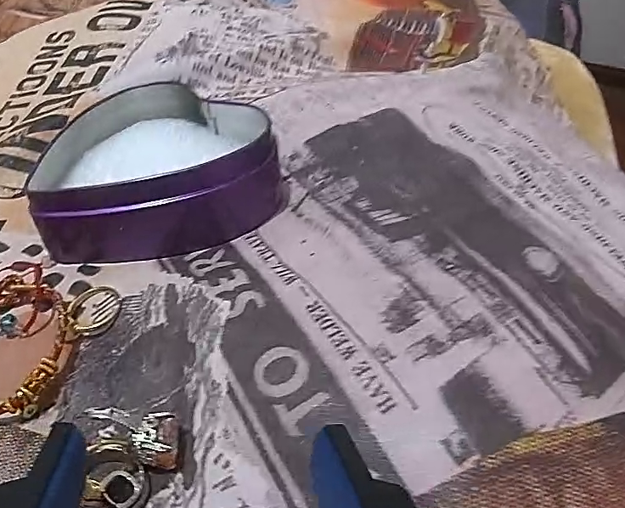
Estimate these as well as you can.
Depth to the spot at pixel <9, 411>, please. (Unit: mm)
Roughly 137 millimeters.
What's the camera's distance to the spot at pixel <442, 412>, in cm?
Its depth is about 13.6 centimeters.
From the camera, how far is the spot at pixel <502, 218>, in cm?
20.2 centimeters or so.
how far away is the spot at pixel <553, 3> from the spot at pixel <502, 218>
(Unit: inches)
Approximately 52.1 inches.
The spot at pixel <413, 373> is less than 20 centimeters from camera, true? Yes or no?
yes
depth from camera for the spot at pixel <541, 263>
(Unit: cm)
Depth: 18.1 centimeters.
